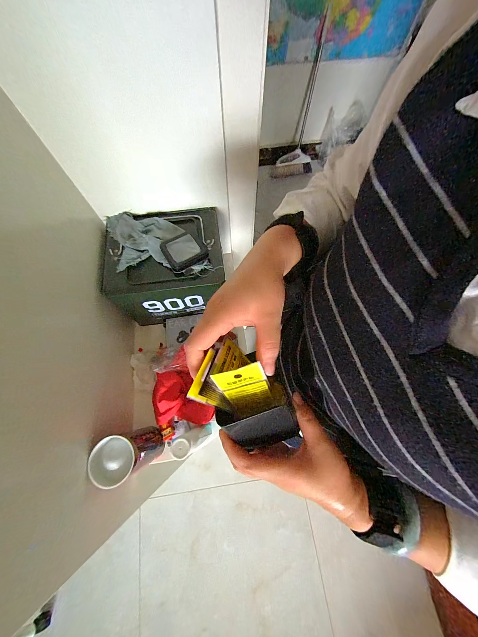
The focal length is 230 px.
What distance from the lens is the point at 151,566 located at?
3.366 ft

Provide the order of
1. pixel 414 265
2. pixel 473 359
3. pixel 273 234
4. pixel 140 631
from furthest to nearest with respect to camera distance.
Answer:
pixel 140 631 > pixel 273 234 > pixel 414 265 > pixel 473 359

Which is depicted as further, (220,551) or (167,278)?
(220,551)

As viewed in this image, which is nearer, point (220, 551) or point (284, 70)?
point (220, 551)

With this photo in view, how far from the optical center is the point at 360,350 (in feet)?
0.603

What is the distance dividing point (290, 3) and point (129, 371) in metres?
1.709

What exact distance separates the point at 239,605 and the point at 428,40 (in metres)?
1.668

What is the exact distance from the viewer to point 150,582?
3.327 ft

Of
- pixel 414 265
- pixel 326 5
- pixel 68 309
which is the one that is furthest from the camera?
pixel 326 5

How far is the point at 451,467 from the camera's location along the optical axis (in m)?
0.140

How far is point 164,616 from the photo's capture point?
3.226 feet

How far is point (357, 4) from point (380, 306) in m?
1.982

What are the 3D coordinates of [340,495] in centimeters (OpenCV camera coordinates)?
(10.0, 17.4, 22.4)

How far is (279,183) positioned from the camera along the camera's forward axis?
67.79 inches

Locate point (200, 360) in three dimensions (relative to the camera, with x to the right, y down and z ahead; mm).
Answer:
(-35, 38, 207)

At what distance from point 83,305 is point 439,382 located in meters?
0.611

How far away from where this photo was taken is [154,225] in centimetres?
46.9

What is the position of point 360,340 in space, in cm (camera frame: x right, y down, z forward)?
(9.8, 1.8, 18.5)

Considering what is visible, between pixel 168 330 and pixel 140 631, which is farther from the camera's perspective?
pixel 140 631

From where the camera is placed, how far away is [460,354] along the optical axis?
0.460ft

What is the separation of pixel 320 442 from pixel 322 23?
2.062m

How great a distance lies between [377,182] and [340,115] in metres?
2.099

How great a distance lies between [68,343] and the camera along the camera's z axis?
0.489 m
